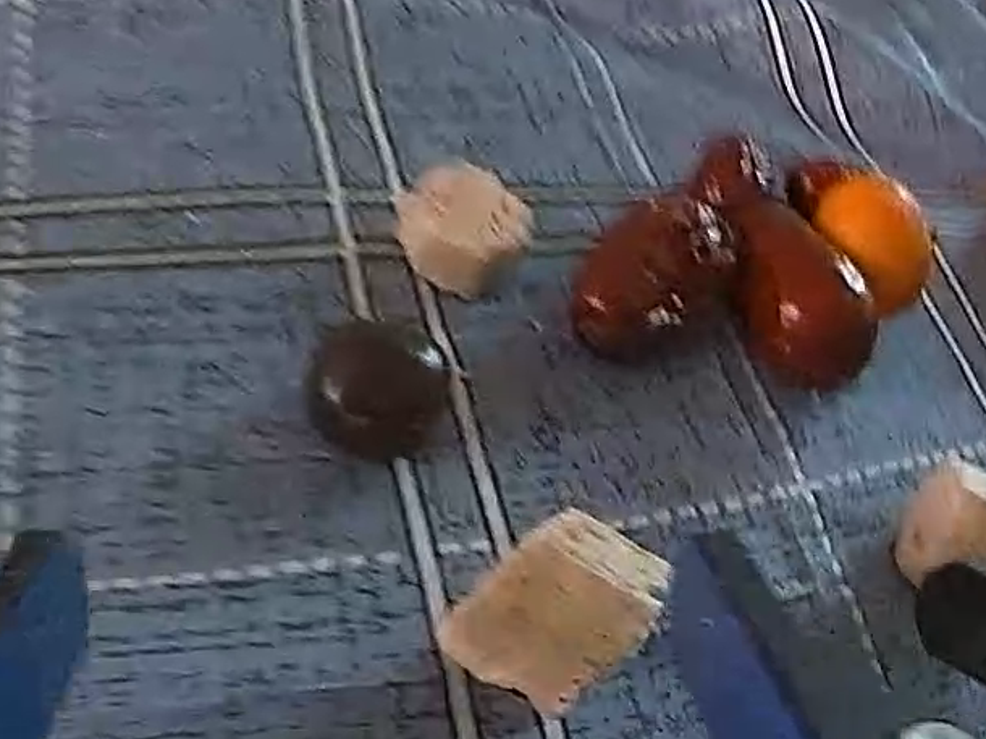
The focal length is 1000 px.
<question>I'm curious how wide the dark fruit seen at (657, 267) is. Roughly is fine. Don't use digits.</question>
<answer>Three centimetres</answer>
<question>distance camera the dark fruit seen at (657, 267)
Roughly is fine. Don't use digits.</question>
<answer>Twenty centimetres</answer>
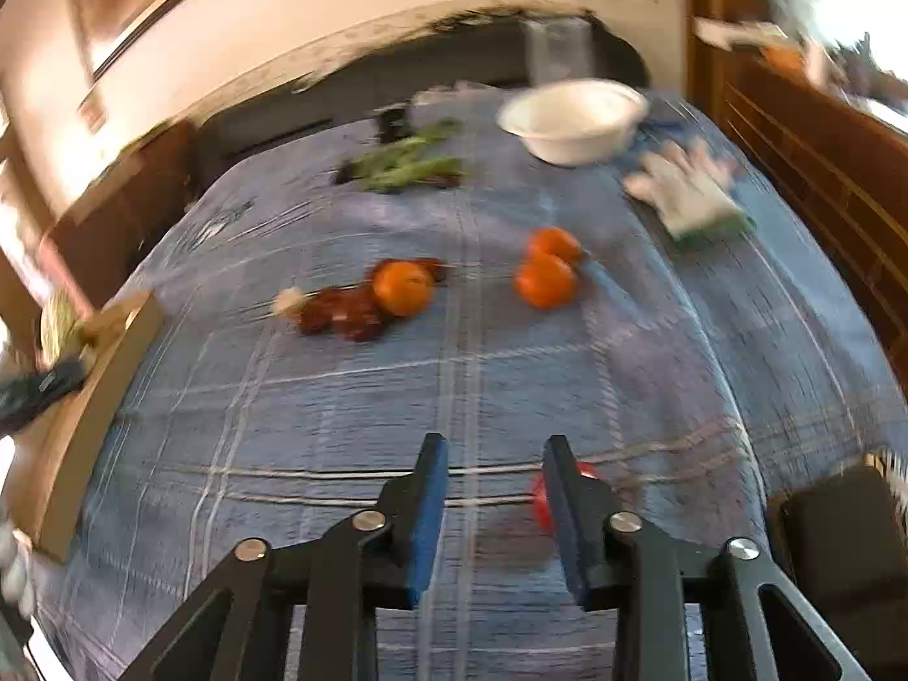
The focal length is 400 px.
<question>I'm curious how wide the orange seen at (546, 282) is. Roughly is fine. Don't use digits.</question>
<answer>Four centimetres</answer>
<question>distance camera the white bowl seen at (571, 121)
Roughly is fine. Don't use digits.</question>
<answer>Forty centimetres</answer>
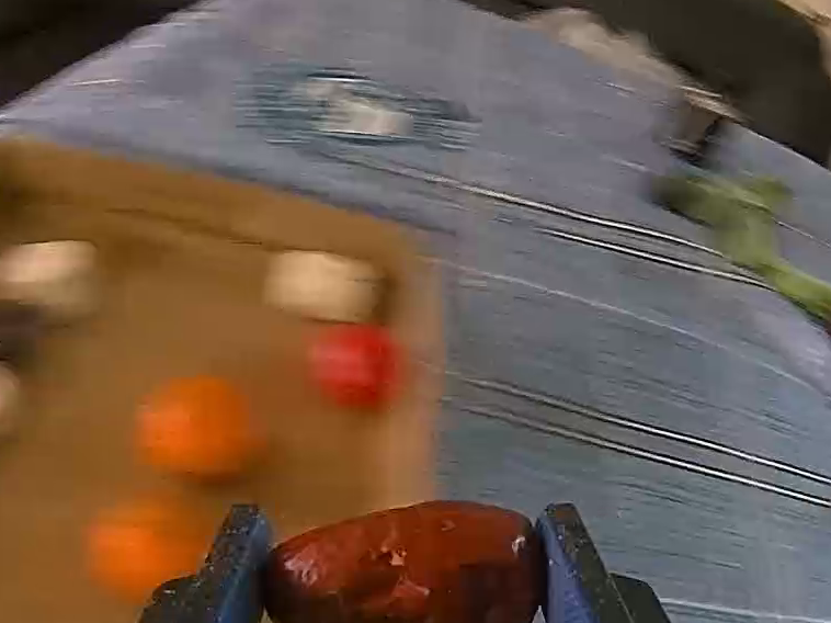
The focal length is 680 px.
<question>I'm curious how wide the red tomato seen at (349, 354) is. Roughly is fine. Don't use digits.</question>
<answer>Three centimetres</answer>
<question>distance camera the red tomato seen at (349, 354)
Roughly is fine. Don't use digits.</question>
<answer>Twenty-four centimetres</answer>
